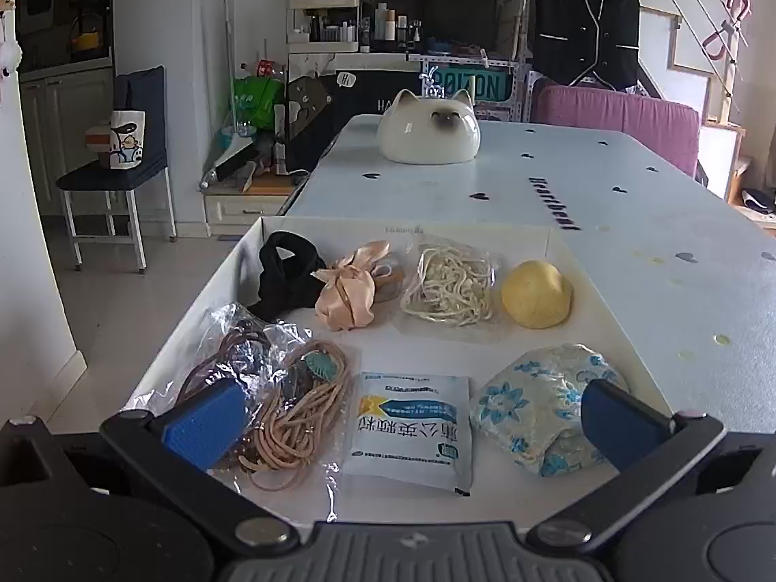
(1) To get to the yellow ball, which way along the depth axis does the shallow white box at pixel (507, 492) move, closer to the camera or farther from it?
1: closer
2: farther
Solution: 2: farther
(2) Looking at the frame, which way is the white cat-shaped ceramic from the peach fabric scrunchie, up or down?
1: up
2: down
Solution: 1: up
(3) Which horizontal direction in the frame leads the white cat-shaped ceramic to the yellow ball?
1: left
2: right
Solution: 2: right
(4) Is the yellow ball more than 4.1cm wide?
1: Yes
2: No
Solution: 1: Yes
